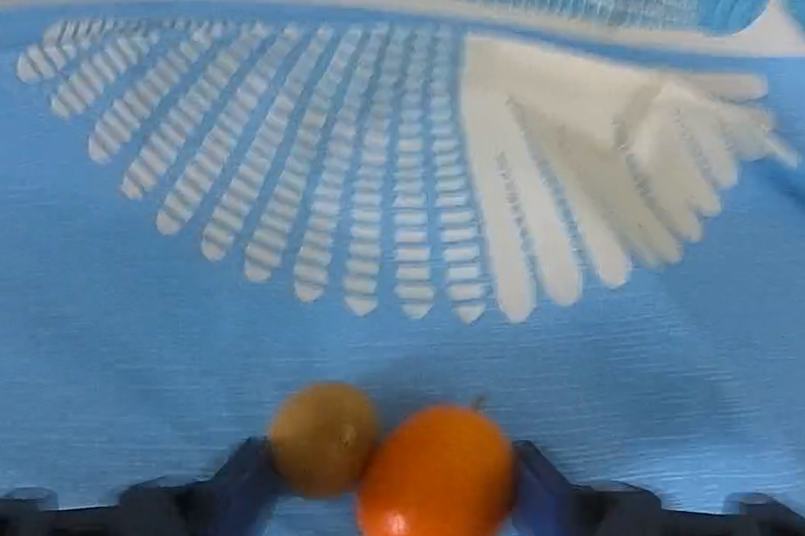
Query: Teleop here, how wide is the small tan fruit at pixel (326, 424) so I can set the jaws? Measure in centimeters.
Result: 2.4 centimeters
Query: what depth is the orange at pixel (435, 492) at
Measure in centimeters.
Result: 13.8 centimeters
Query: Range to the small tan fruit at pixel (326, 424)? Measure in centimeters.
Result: 14.9 centimeters
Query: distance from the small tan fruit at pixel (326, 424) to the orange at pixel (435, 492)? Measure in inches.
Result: 1.2 inches
